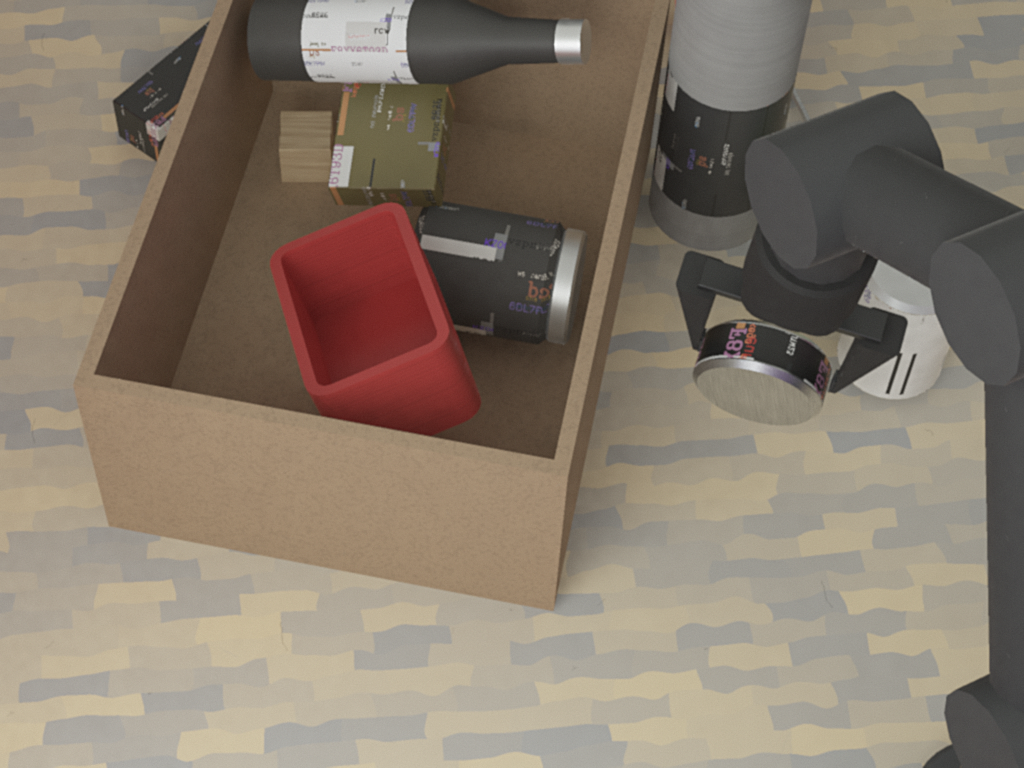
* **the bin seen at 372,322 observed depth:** 4.6 ft
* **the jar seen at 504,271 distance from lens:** 4.7 ft
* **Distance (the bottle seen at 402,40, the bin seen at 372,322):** 0.6 ft
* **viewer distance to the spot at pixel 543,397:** 4.8 ft
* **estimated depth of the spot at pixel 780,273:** 3.8 ft
